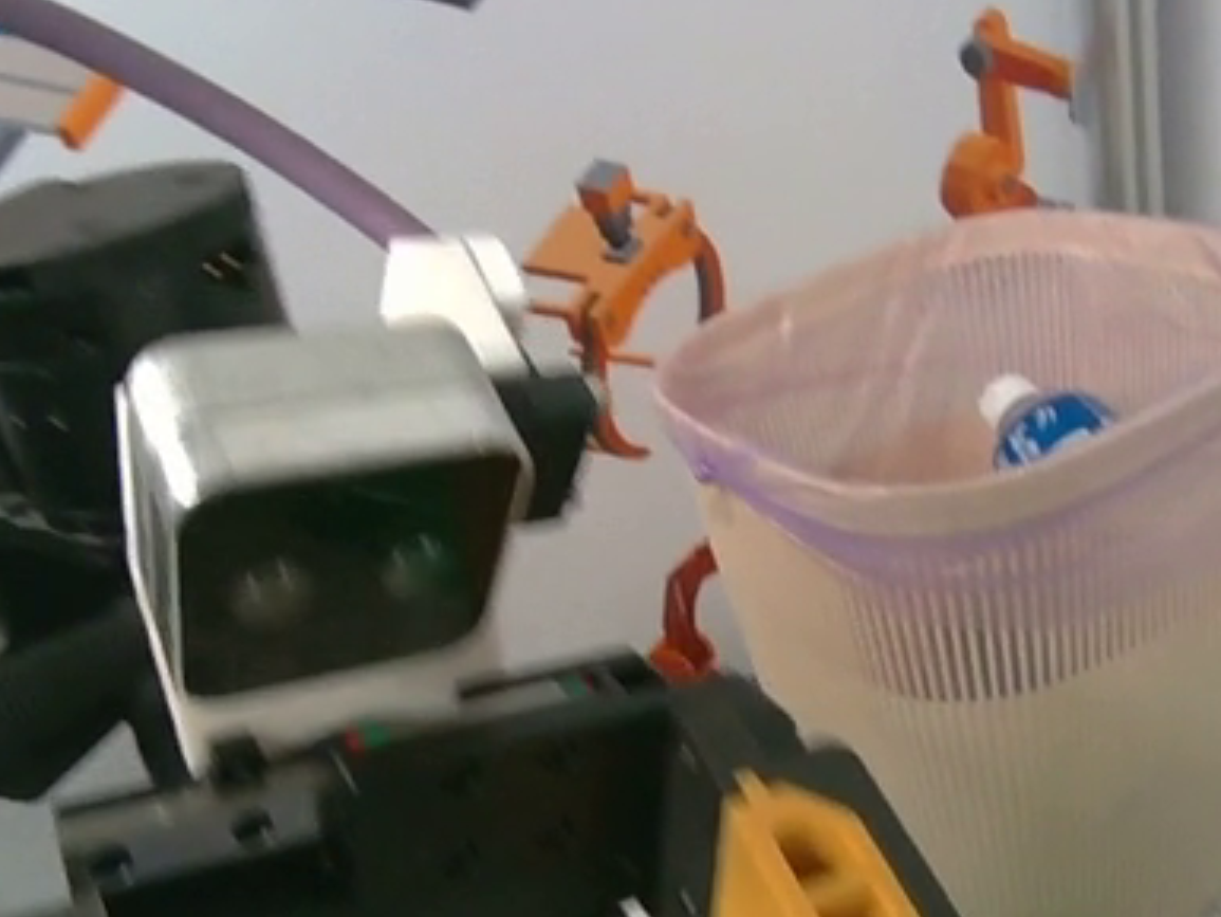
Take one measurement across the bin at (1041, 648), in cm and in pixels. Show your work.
Real size ≈ 36.0 cm
Edges: (951, 225), (1200, 911)
Size in the image = √((1200 − 951)² + (911 − 225)²) = 730 px
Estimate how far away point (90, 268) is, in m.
0.200
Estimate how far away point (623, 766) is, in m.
0.199
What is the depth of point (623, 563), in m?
0.851
